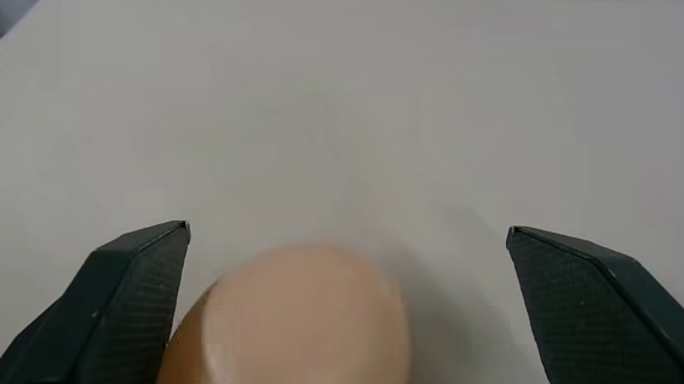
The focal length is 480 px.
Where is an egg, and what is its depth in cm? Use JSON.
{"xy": [281, 366], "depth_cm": 7.2}
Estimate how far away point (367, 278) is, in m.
0.089
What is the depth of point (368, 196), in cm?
14.2
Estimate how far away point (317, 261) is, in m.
0.088
